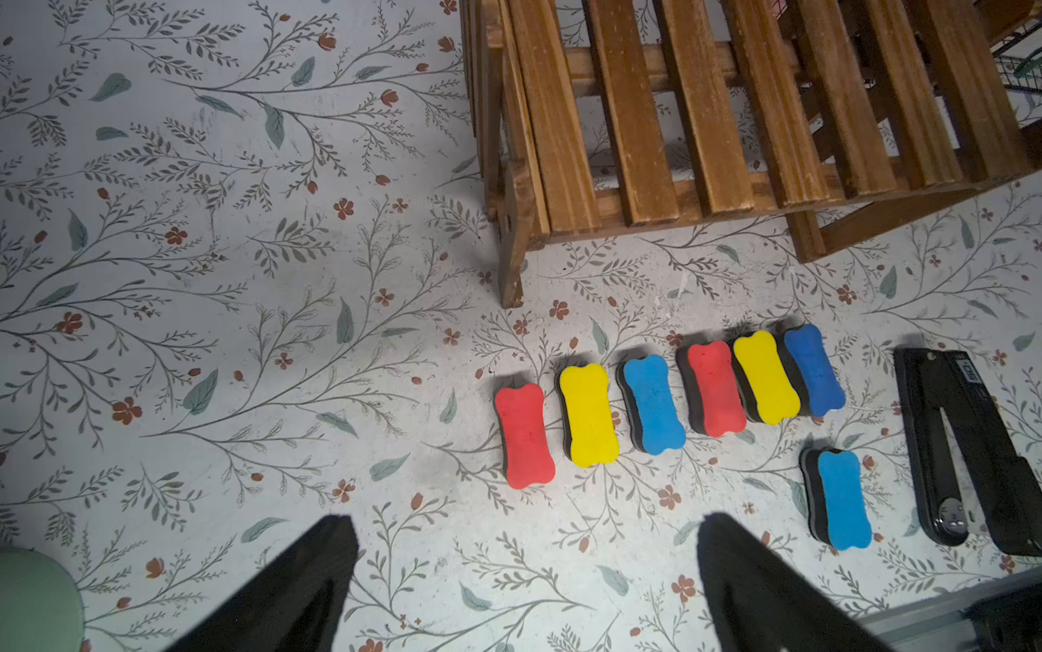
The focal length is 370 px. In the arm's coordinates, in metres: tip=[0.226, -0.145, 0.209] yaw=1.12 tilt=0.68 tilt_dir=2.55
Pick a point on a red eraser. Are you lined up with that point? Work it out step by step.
Red eraser: at (519, 403)
Where the gripper would land if lowered vertically: (492, 448)
Error right in the image ~ 0.018 m
Error up in the image ~ 0.032 m
Image right, in the arm's axes = (cos(yaw), sin(yaw)) = (cos(1.12), sin(1.12)) = (0.436, 0.900)
Image up, in the arm's axes = (-sin(yaw), cos(yaw)) = (-0.900, 0.436)
Move = error right * image right + error up * image up = 0.018 * (0.436, 0.900) + 0.032 * (-0.900, 0.436) = (-0.021, 0.030) m
New position = tip + move = (0.226, -0.145) + (-0.021, 0.030) = (0.205, -0.115) m
Length of the move = sqrt((-0.021)**2 + 0.030**2) = 0.037 m
Lined up (within 0.02 m)? 0.037 >= 0.02, so no
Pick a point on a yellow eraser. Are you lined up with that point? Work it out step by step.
Yellow eraser: at (584, 381)
Where the gripper would land if lowered vertically: (492, 448)
Error right in the image ~ 0.069 m
Error up in the image ~ 0.048 m
Image right, in the arm's axes = (cos(yaw), sin(yaw)) = (cos(1.12), sin(1.12)) = (0.436, 0.900)
Image up, in the arm's axes = (-sin(yaw), cos(yaw)) = (-0.900, 0.436)
Move = error right * image right + error up * image up = 0.069 * (0.436, 0.900) + 0.048 * (-0.900, 0.436) = (-0.013, 0.083) m
New position = tip + move = (0.226, -0.145) + (-0.013, 0.083) = (0.213, -0.062) m
Length of the move = sqrt((-0.013)**2 + 0.083**2) = 0.084 m
Lined up (within 0.02 m)? 0.084 >= 0.02, so no
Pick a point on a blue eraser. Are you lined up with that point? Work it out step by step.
Blue eraser: at (805, 345)
Where the gripper would land if lowered vertically: (492, 448)
Error right in the image ~ 0.259 m
Error up in the image ~ 0.076 m
Image right, in the arm's axes = (cos(yaw), sin(yaw)) = (cos(1.12), sin(1.12)) = (0.436, 0.900)
Image up, in the arm's axes = (-sin(yaw), cos(yaw)) = (-0.900, 0.436)
Move = error right * image right + error up * image up = 0.259 * (0.436, 0.900) + 0.076 * (-0.900, 0.436) = (0.045, 0.266) m
New position = tip + move = (0.226, -0.145) + (0.045, 0.266) = (0.271, 0.121) m
Length of the move = sqrt(0.045**2 + 0.266**2) = 0.270 m
Lined up (within 0.02 m)? 0.270 >= 0.02, so no
